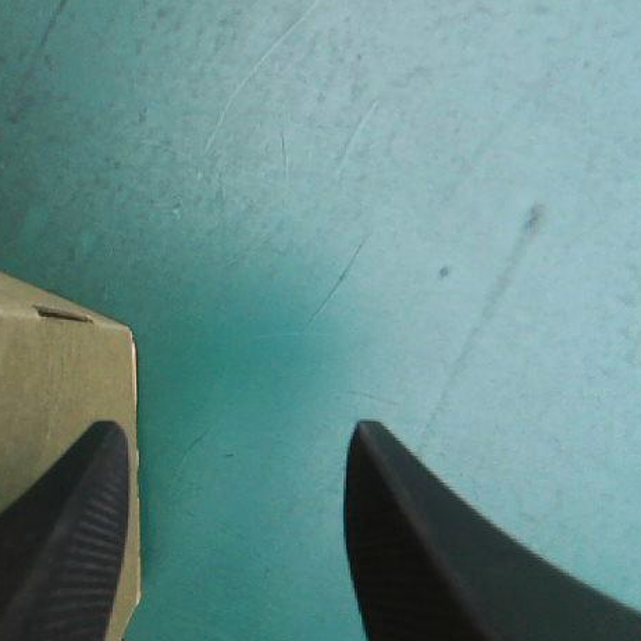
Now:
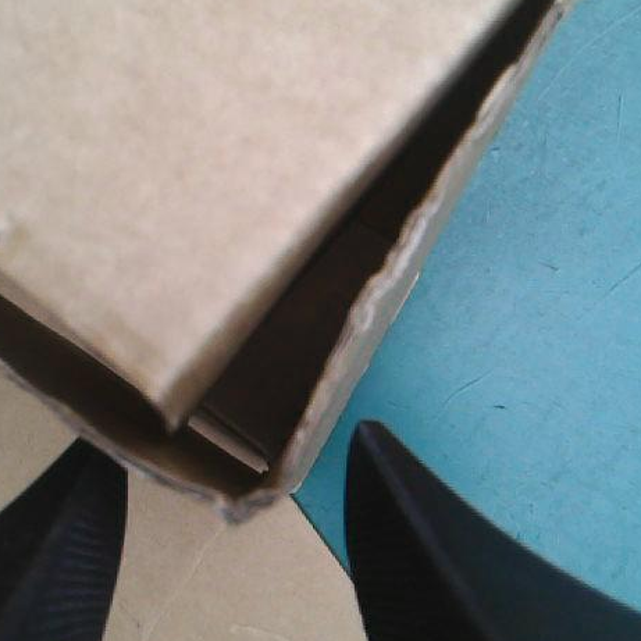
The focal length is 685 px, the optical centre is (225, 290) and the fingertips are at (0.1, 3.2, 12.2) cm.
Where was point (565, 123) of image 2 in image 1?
[236, 168]
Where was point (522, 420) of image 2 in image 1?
[251, 463]
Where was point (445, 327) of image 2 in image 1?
[165, 392]
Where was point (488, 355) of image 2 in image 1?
[209, 409]
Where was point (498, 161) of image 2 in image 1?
[180, 219]
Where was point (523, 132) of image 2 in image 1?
[199, 185]
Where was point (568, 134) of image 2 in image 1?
[240, 179]
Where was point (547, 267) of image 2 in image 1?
[245, 317]
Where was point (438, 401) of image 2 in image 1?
[173, 462]
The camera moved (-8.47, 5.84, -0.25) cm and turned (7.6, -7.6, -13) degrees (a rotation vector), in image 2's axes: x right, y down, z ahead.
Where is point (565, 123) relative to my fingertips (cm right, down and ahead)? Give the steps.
Same point in image 1: (236, 168)
Lens distortion: small
Without the rotation = (236, 168) rotated by (-7.6, 7.6, 13) degrees = (343, 274)
Shift in x = 343 - 565 = -222 px
Pixels from centre = 343 - 225 = 118 px
Depth = (focal length * move right - pixels from centre * move ahead) / shift = (685 * (-8.47) - 118 * (-0.25)) / (-222) = (-5801.95 - (-29.5)) / (-222) = -5772.45 / (-222) = 26.0 cm
Right of the camera ≈ 12.7 cm
Down from the camera ≈ -6.3 cm
From the fingertips = (right, down, depth) - fingertips = (12.7, -6.3, 26.0) - (0.1, 3.2, 12.2) = (12.6, -9.5, 13.8) cm
Is that point where the fingertips would close? no
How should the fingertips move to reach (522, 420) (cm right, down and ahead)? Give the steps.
Same point in image 1: (251, 463)
Lens distortion: small
Without the rotation = (251, 463) rotated by (-7.6, 7.6, 13) degrees = (293, 577)
Shift in x = 293 - 522 = -229 px
Pixels from centre = 293 - 225 = 68 px
Depth = (focal length * move right - pixels from centre * move ahead) / shift = (685 * (-8.47) - 68 * (-0.25)) / (-229) = (-5801.95 - (-17)) / (-229) = -5784.95 / (-229) = 25.3 cm
Right of the camera ≈ 10.8 cm
Down from the camera ≈ 4.7 cm
From the fingertips = (right, down, depth) - fingertips = (10.8, 4.7, 25.3) - (0.1, 3.2, 12.2) = (10.7, 1.5, 13.1) cm
Is that point where the fingertips would close? no
